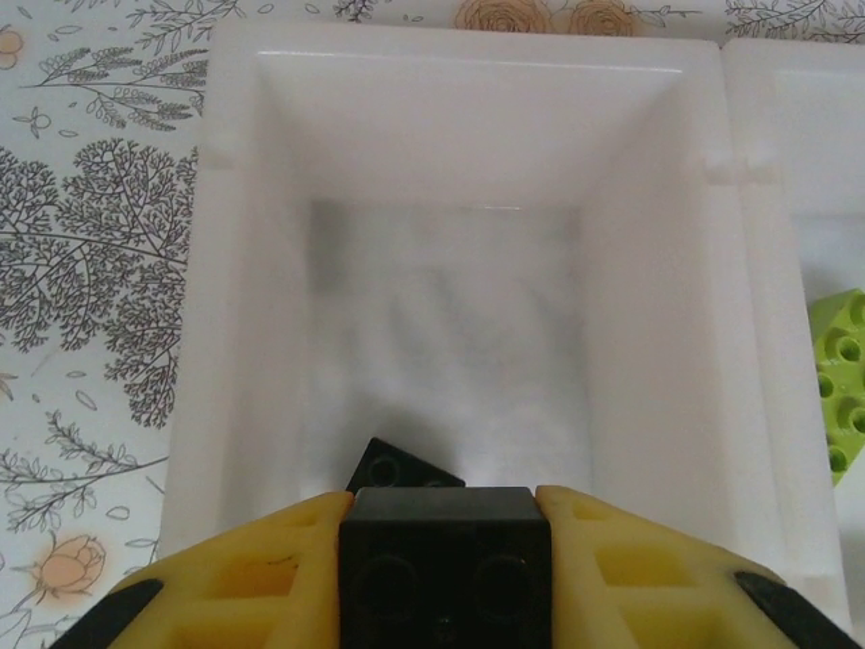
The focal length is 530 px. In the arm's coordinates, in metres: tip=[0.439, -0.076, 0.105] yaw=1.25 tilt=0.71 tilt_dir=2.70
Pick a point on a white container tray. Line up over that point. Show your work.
White container tray: pixel (469, 250)
Where the gripper would land: (447, 518)
Gap right in the image ≈ 0.018 m
Gap up in the image ≈ 0.083 m
Image right, in the arm's axes = (cos(yaw), sin(yaw)) = (cos(1.25), sin(1.25)) = (0.315, 0.949)
Image up, in the arm's axes = (-sin(yaw), cos(yaw)) = (-0.949, 0.315)
Move = gap right · image right + gap up · image up = 0.018 · (0.315, 0.949) + 0.083 · (-0.949, 0.315) = (-0.073, 0.043) m
Goal = tip + move = (0.439, -0.076) + (-0.073, 0.043) = (0.366, -0.033) m
Distance to move = √((-0.073)² + 0.043²) = 0.085 m
Lined up before the move (within 0.02 m)? 0.085 ≥ 0.02, so no
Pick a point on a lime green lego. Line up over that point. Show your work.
Lime green lego: pixel (835, 317)
Where the gripper would land: (447, 518)
Gap right in the image ≈ 0.137 m
Gap up in the image ≈ 0.053 m
Image right, in the arm's axes = (cos(yaw), sin(yaw)) = (cos(1.25), sin(1.25)) = (0.315, 0.949)
Image up, in the arm's axes = (-sin(yaw), cos(yaw)) = (-0.949, 0.315)
Move = gap right · image right + gap up · image up = 0.137 · (0.315, 0.949) + 0.053 · (-0.949, 0.315) = (-0.007, 0.147) m
Goal = tip + move = (0.439, -0.076) + (-0.007, 0.147) = (0.432, 0.071) m
Distance to move = √((-0.007)² + 0.147²) = 0.147 m
Lined up before the move (within 0.02 m)? 0.147 ≥ 0.02, so no
